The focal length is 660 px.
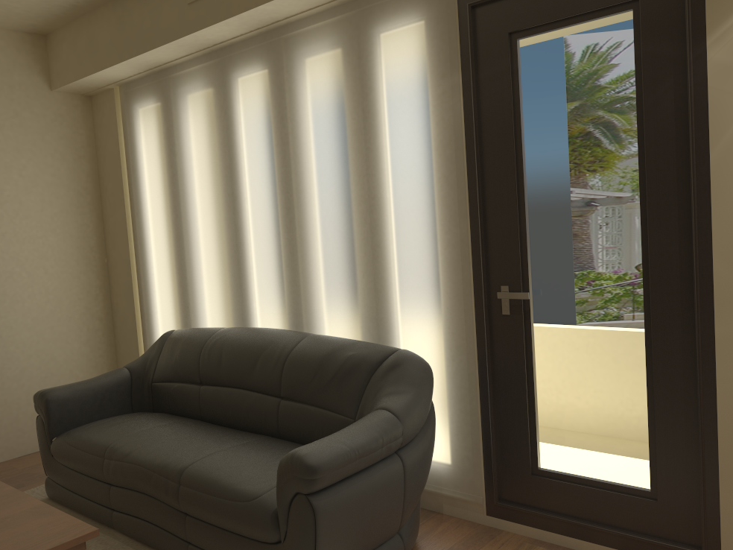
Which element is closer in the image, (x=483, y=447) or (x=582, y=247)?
(x=582, y=247)

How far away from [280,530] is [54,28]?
3.98 m

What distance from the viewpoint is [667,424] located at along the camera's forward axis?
257 centimetres

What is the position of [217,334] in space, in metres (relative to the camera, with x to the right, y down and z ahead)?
(-0.86, 0.34, 3.83)

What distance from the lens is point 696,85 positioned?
7.76 ft

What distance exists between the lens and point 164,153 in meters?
4.51

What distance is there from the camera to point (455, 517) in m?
3.24

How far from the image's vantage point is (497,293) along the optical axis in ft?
9.84

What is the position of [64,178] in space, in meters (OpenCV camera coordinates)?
(-2.25, -0.72, 4.94)

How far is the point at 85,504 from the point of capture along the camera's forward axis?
3.52 metres

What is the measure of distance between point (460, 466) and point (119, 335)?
3147mm

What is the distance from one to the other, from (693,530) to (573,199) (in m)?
1.38

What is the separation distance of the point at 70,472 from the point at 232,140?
6.88 feet

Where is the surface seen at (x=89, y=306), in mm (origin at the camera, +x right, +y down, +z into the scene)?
(-2129, 243, 5083)

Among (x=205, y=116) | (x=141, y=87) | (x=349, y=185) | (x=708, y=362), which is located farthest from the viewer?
(x=141, y=87)

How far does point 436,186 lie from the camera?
10.2ft

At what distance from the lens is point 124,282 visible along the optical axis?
506 centimetres

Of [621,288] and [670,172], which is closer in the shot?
[670,172]

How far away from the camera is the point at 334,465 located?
2.42 m

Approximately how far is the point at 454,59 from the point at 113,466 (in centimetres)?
252

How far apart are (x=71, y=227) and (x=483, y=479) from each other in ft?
11.8

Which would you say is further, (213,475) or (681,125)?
(213,475)

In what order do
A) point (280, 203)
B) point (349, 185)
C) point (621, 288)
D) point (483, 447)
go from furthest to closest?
point (280, 203)
point (349, 185)
point (483, 447)
point (621, 288)
